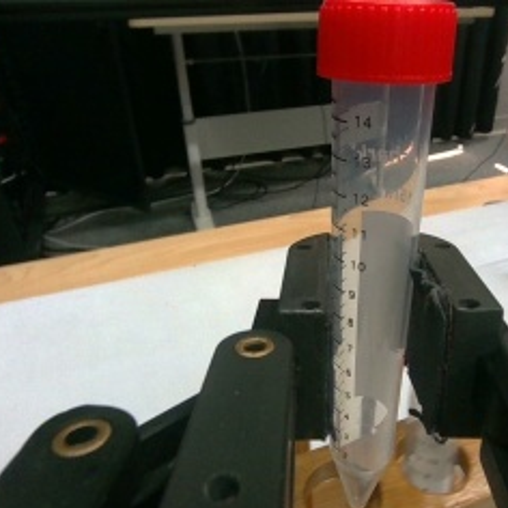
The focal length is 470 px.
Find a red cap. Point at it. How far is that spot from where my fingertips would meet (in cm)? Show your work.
Where the fingertips would meet: at (364, 290), depth ≈ 11.4 cm
Red cap: at (386, 37), depth ≈ 6.2 cm
Forward = object depth - fingertip depth = 6.2 - 11.4 = -5.2 cm
Right of the fingertips ≈ -0.1 cm
Down from the fingertips ≈ -3.7 cm
Total distance = √(forward² + right² + down²) = √((-5.2)² + (-0.1)² + (-3.7)²) = 6.4 cm
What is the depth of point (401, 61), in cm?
6.3
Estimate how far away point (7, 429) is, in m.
0.255
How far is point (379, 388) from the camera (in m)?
0.092
